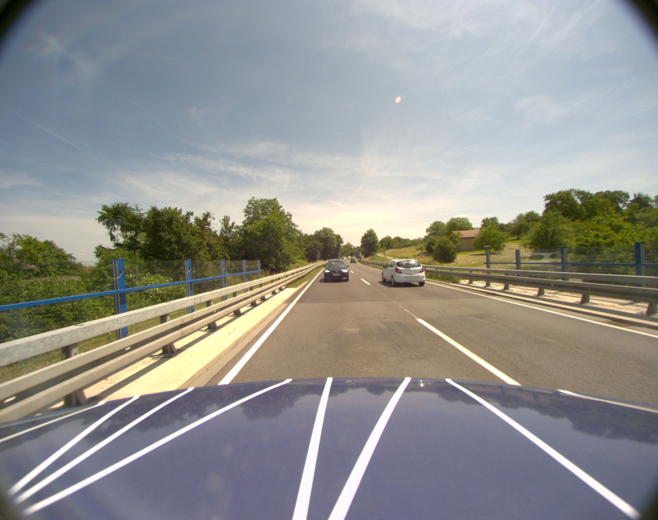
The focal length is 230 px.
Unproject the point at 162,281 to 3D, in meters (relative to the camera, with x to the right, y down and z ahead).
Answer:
(-13.29, 1.49, 18.28)

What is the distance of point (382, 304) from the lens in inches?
361

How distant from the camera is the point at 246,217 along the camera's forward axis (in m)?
37.5

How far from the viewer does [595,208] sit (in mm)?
60845

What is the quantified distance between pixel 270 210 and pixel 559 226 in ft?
162

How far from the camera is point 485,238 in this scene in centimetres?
5579

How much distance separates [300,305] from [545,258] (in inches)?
2033

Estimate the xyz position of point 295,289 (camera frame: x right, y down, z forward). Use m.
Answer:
(-1.90, 1.47, 12.51)

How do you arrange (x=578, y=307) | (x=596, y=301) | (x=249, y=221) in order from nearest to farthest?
(x=596, y=301), (x=578, y=307), (x=249, y=221)

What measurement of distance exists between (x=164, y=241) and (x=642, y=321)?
26.9 meters

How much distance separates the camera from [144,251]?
19.7 meters

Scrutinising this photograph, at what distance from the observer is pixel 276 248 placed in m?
33.9

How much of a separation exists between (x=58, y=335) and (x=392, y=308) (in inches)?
600

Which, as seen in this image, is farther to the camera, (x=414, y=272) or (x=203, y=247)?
(x=203, y=247)

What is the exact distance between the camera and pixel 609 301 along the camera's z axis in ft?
18.1

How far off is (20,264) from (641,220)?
85003 mm

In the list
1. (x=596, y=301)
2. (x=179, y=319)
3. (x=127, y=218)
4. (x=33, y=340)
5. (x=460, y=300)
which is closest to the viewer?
(x=179, y=319)

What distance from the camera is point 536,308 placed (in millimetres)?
7190

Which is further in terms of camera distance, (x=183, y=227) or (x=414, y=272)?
(x=183, y=227)

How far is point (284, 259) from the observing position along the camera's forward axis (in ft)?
111

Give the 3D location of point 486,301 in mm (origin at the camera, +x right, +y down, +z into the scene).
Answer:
(6239, 1533, 9266)

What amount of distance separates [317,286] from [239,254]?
2459 cm
